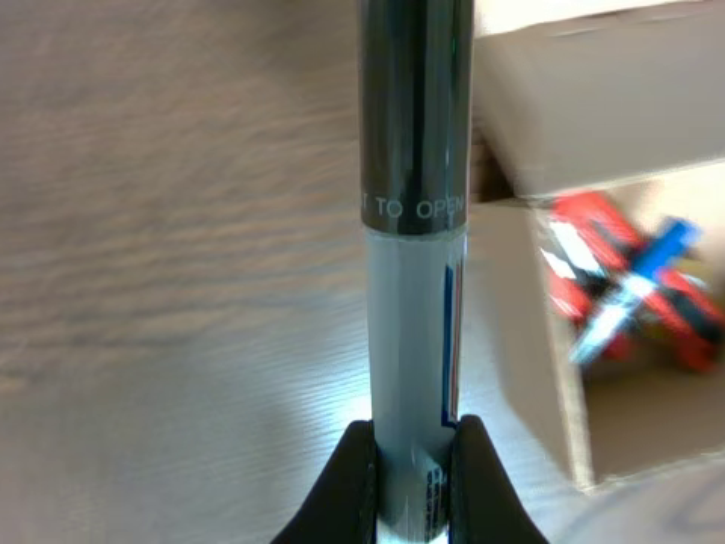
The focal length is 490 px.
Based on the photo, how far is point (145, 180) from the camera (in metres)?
0.289

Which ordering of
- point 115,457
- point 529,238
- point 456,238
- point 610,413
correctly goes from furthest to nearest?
point 115,457 → point 610,413 → point 529,238 → point 456,238

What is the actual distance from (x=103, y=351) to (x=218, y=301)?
0.073 meters

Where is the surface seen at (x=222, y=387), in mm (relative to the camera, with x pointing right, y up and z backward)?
(-85, -71, -308)

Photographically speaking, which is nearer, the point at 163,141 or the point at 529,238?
the point at 529,238

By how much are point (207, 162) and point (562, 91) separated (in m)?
0.198

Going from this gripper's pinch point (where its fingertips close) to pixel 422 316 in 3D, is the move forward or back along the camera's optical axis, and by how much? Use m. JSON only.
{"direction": "back", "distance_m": 0.023}

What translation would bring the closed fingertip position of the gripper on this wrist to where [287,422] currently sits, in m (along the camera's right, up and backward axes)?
(-0.054, -0.061, -0.218)

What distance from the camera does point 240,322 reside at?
0.994ft

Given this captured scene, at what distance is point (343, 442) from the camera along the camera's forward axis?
0.274ft

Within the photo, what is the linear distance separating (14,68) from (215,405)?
8.53 inches

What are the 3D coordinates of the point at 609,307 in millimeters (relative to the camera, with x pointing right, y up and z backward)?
(141, -20, -269)

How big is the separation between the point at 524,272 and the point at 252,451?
203 mm

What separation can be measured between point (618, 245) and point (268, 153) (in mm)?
210

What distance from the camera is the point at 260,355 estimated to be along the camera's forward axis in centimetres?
30.6

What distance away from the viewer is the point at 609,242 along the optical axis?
0.896 ft

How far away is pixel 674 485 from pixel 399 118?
0.391 meters

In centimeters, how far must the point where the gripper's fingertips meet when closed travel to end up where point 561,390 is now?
14.7

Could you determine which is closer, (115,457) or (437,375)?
(437,375)

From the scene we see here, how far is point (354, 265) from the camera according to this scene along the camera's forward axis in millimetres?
301

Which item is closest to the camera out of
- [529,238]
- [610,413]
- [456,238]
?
[456,238]

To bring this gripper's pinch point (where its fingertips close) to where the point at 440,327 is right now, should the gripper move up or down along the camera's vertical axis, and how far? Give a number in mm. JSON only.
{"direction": "up", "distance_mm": 26}

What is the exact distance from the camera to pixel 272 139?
0.288 metres

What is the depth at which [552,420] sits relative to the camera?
0.235 metres

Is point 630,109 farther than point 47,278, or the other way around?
point 47,278

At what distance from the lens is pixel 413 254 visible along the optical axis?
6.9 centimetres

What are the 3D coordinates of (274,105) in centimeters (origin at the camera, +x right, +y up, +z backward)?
(-5.0, 9.6, -28.6)
